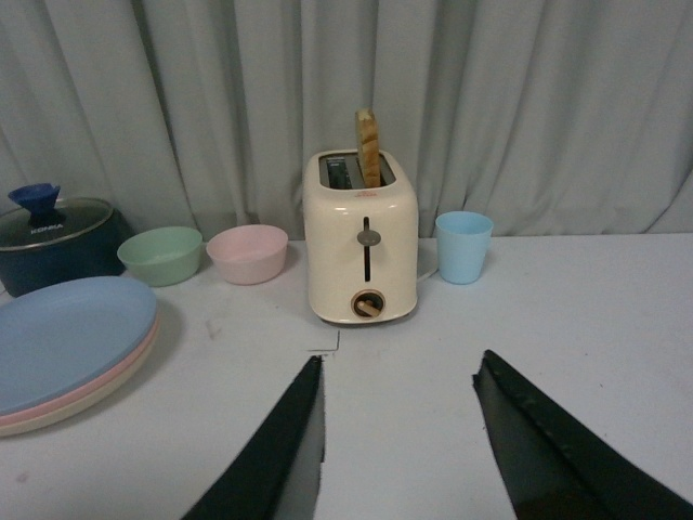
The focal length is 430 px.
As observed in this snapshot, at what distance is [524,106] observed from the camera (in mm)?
595

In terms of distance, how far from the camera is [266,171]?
0.643 meters

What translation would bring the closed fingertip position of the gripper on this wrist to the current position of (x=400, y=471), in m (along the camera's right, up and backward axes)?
(0.037, -0.152, -0.262)

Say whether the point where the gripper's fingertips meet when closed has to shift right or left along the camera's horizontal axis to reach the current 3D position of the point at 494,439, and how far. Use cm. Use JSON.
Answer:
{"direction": "right", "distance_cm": 2.3}

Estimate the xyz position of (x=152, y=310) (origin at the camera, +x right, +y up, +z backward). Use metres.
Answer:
(-0.224, -0.052, -0.494)

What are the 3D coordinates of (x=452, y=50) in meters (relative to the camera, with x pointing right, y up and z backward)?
(0.140, 0.285, -0.569)

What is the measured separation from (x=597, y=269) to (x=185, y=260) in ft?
1.964

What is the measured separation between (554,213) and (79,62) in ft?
2.363

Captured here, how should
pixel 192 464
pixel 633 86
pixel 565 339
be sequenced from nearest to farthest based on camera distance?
pixel 192 464, pixel 565 339, pixel 633 86

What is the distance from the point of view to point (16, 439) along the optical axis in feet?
1.319

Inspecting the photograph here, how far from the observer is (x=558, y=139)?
62.8 cm

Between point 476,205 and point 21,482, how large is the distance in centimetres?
63.9

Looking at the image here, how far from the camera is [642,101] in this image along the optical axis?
1.938 ft

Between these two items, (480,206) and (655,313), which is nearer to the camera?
(655,313)

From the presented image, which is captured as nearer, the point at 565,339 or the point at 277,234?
the point at 565,339

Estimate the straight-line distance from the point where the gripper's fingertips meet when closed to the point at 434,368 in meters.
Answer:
0.384

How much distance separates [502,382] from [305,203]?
1.388 feet

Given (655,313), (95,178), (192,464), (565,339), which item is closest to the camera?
(192,464)

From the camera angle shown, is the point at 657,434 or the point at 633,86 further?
the point at 633,86

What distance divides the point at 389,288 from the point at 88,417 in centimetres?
33.5

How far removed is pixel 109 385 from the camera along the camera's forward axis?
1.376 feet

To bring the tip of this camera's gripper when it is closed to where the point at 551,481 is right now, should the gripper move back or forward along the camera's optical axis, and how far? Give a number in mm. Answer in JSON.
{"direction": "back", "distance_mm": 31}

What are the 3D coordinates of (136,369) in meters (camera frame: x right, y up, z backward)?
(-0.219, -0.109, -0.447)

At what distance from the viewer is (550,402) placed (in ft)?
0.261

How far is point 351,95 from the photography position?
0.595 m

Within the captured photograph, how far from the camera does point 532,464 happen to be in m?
0.075

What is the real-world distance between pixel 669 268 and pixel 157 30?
0.785 m
